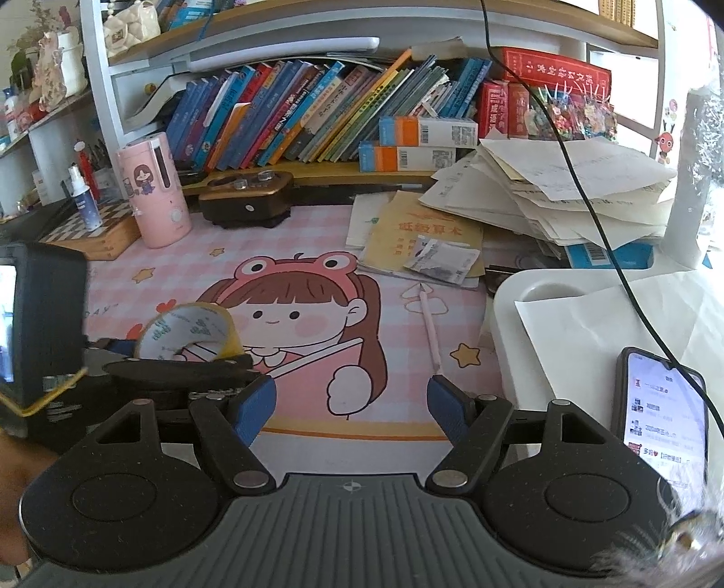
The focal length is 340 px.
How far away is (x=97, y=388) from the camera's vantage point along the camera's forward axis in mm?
127

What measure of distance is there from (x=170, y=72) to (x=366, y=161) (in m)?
0.583

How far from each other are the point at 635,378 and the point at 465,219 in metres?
0.307

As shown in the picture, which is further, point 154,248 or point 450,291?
point 154,248

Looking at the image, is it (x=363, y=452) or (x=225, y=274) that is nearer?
(x=363, y=452)

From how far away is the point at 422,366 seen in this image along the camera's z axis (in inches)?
10.06

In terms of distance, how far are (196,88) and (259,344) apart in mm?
504

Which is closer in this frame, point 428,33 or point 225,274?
point 225,274

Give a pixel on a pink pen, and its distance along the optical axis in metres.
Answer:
(430, 326), 0.283 metres

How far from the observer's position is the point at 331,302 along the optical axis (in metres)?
0.322

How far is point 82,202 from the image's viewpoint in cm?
40.5

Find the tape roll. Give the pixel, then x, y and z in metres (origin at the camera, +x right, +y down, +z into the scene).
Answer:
(190, 332), at (-0.140, 0.028, 0.274)

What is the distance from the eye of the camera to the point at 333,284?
0.344 meters

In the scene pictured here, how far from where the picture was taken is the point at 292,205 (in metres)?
0.484

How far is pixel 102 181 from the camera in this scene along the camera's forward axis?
2.201 ft

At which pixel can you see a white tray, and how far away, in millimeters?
[516, 332], 182 millimeters

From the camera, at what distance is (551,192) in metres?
0.249

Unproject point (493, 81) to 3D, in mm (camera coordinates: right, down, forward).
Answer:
(231, -352, 423)

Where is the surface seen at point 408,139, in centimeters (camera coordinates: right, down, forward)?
(8.6, -23.5, 44.8)

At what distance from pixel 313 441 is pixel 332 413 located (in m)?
0.026
